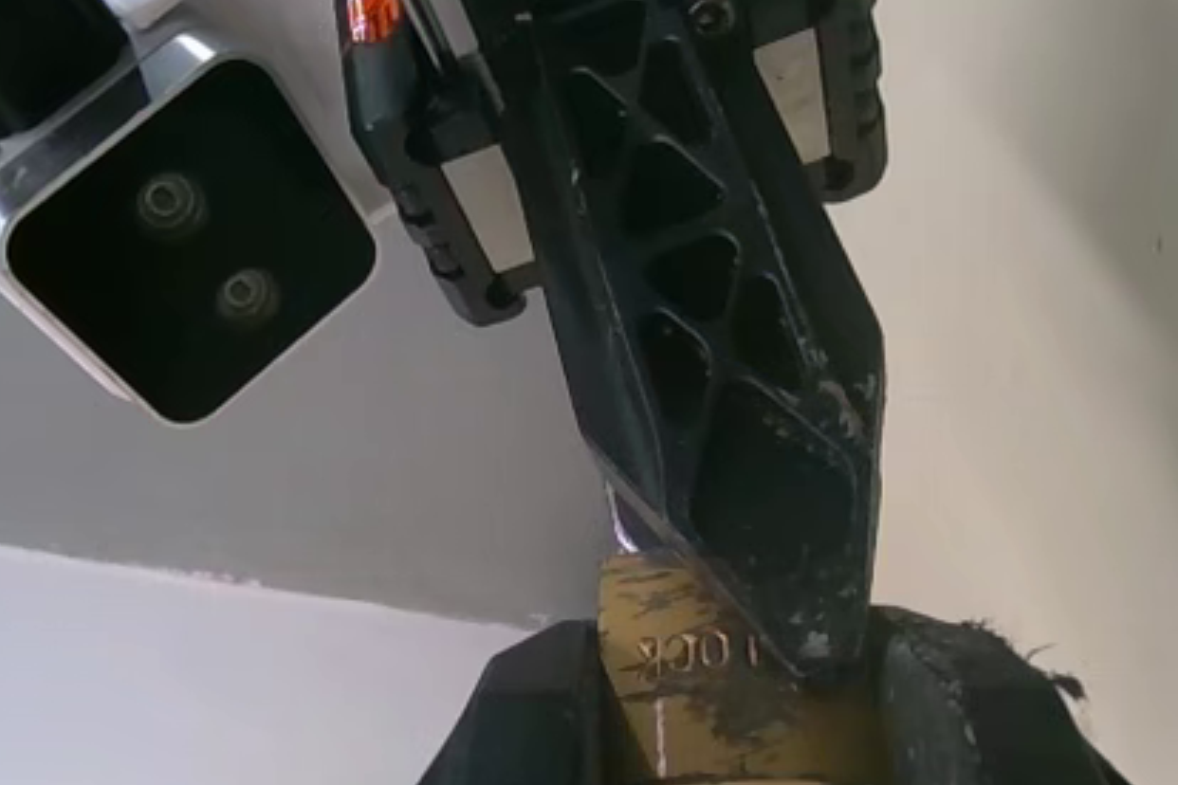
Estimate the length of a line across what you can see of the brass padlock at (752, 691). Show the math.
Physical size ~ 2.0 cm
Endpoints: (616, 691), (869, 691)
Size in the image = 869 - 616 = 253 px
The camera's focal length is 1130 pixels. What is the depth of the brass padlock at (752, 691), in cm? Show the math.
Distance = focal length * physical size / size in the image = 1130 * 2.0 / 253 = 8.9 cm
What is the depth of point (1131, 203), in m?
0.229
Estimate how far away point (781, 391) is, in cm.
9.5
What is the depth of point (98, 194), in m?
0.134
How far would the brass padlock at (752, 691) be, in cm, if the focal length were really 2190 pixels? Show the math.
Distance = focal length * physical size / size in the image = 2190 * 2.0 / 253 = 17.3 cm
